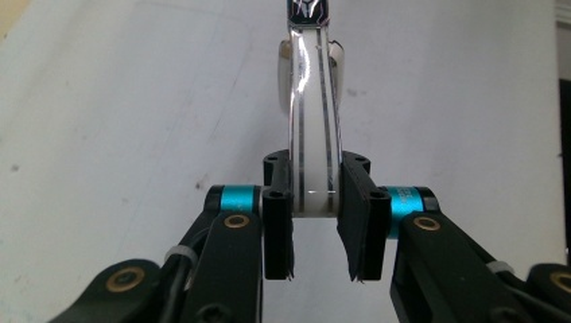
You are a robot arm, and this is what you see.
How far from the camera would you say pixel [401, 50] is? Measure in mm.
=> I'd estimate 261 millimetres.
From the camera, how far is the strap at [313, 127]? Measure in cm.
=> Maybe 9.0 centimetres.
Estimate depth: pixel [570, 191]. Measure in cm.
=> I'd estimate 21.7 centimetres.
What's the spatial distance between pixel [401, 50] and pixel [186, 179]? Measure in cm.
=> Best guess: 21.7 centimetres.
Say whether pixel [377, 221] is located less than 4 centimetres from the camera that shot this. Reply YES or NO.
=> NO
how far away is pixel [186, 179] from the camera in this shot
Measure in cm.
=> It's about 22.7 centimetres away.
